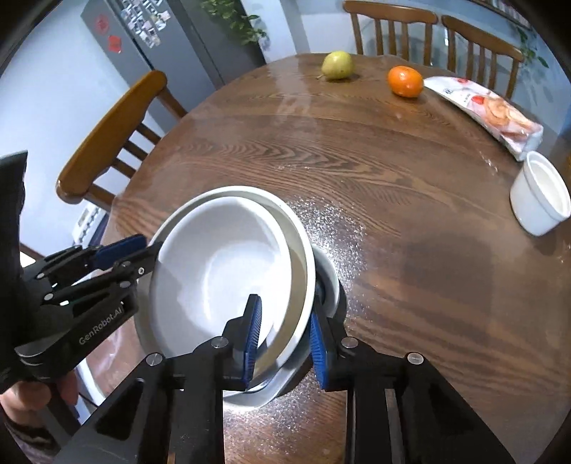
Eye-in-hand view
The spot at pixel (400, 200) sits 19.0 centimeters from the camera.
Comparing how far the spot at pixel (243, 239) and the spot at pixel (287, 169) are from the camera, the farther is the spot at pixel (287, 169).
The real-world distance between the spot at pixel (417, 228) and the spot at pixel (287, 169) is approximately 15.3 centimeters.
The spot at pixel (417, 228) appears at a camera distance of 17.4 centimeters.
